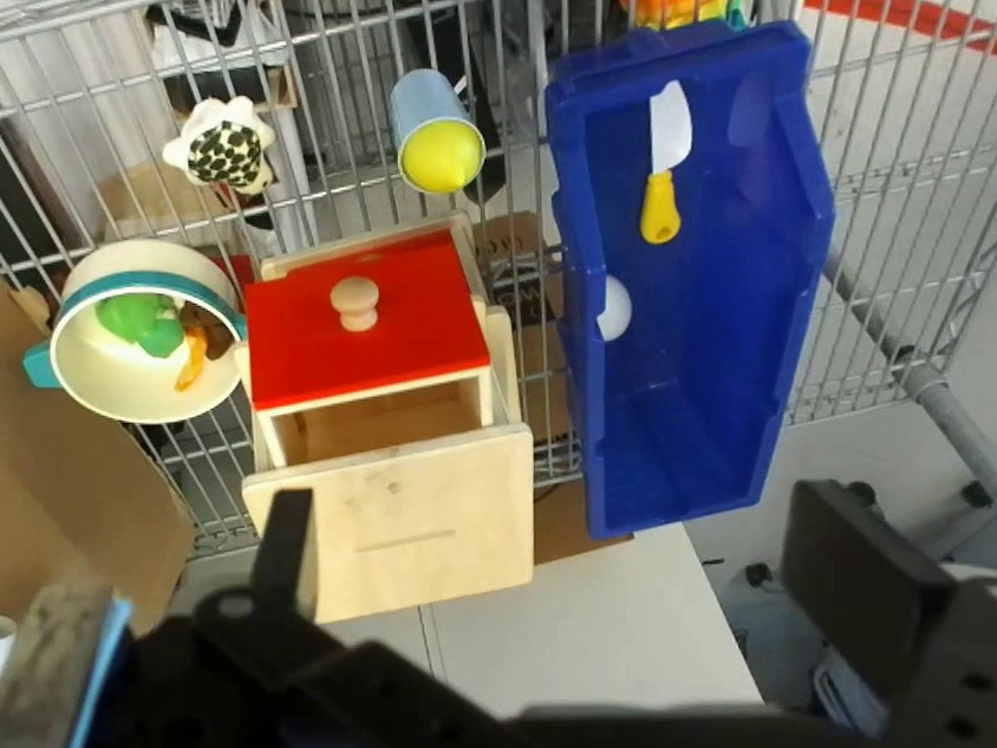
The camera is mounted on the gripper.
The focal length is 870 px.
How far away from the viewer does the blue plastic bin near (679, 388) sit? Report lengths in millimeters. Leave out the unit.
705
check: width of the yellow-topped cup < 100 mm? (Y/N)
Y
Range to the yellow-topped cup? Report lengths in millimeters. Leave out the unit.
469
